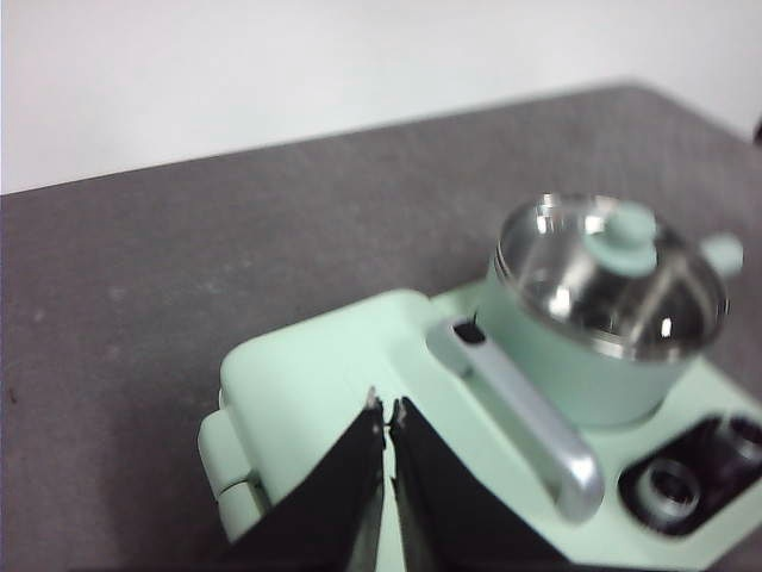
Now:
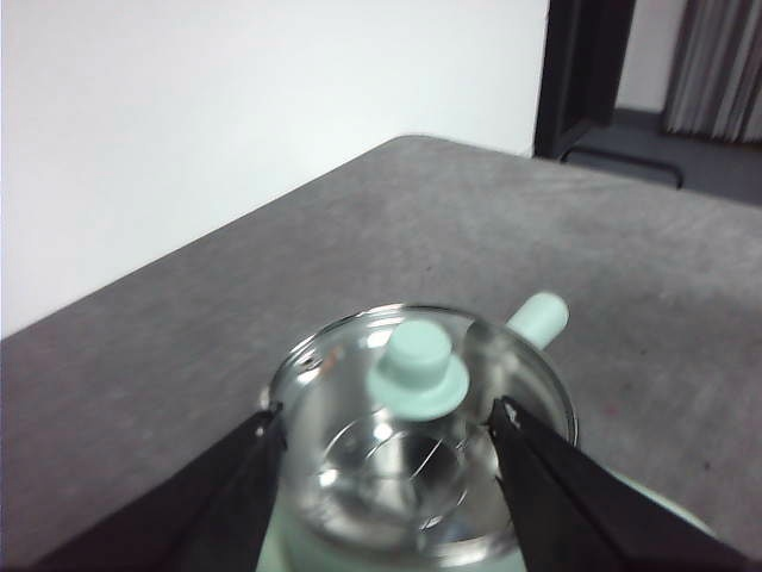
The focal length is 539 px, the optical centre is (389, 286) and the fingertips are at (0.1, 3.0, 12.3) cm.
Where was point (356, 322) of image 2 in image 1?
[582, 202]
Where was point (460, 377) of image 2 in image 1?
[651, 257]
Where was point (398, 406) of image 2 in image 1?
[601, 259]
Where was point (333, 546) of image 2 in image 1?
[539, 316]
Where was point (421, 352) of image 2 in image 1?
[634, 227]
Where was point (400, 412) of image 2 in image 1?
[601, 262]
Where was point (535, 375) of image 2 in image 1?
[702, 284]
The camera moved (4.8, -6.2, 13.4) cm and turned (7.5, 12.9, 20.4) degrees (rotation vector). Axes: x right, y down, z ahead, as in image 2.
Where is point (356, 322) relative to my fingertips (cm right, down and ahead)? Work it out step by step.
In image 1: (582, 202)
Lens distortion: small
Corrected for the turn = (582, 202) rotated by (-7.5, -12.9, -20.4) degrees = (427, 237)
Disparity in y = 237 − 322 = -85 px
Pixels from centre = 237 − 286 = -49 px
Depth = (focal length × move down − pixels from centre × move ahead) / disparity = (539 × (-6.2) − (-49) × 13.4) / (-85) = (-3341.8 − (-656.6)) / (-85) = -2685.2 / (-85) = 31.6 cm
Right of the camera = (x − centre x) × depth / focal length = (356 − 389) × 31.6 / 539 = -1.9 cm
Down from the camera = (y − centre y) × depth / focal length = (322 − 286) × 31.6 / 539 = 2.1 cm
From the fingertips = (right, down, depth) − fingertips = (-1.9, 2.1, 31.6) − (0.1, 3.0, 12.3) = (-2.0, -0.9, 19.3) cm
If I closed now, would that point be between the fingertips? no
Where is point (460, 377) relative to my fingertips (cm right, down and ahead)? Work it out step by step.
In image 1: (651, 257)
Lens distortion: small
Corrected for the turn = (651, 257) rotated by (-7.5, -12.9, -20.4) degrees = (503, 264)
Disparity in y = 264 − 377 = -113 px
Pixels from centre = 264 − 286 = -22 px
Depth = (focal length × move down − pixels from centre × move ahead) / disparity = (539 × (-6.2) − (-22) × 13.4) / (-113) = (-3341.8 − (-294.8)) / (-113) = -3047 / (-113) = 27.0 cm
Right of the camera = (x − centre x) × depth / focal length = (460 − 389) × 27.0 / 539 = 3.6 cm
Down from the camera = (y − centre y) × depth / focal length = (377 − 286) × 27.0 / 539 = 4.6 cm
From the fingertips = (right, down, depth) − fingertips = (3.6, 4.6, 27.0) − (0.1, 3.0, 12.3) = (3.5, 1.6, 14.7) cm
If I closed now, would that point be between the fingertips? no
